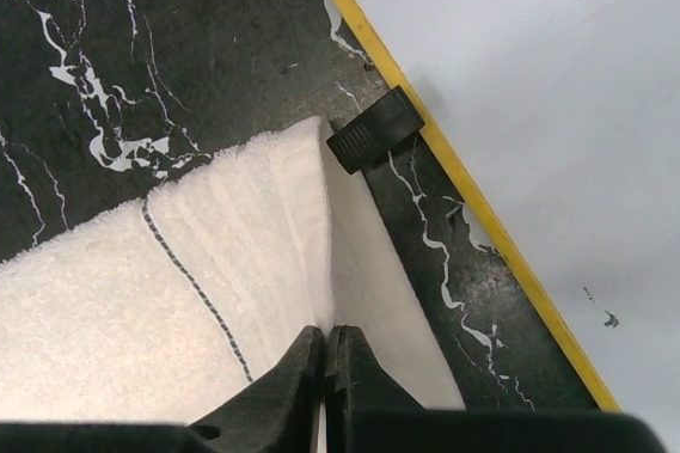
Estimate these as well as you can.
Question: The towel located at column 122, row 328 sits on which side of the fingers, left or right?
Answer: left

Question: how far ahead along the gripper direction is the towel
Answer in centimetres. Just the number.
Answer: 3.5

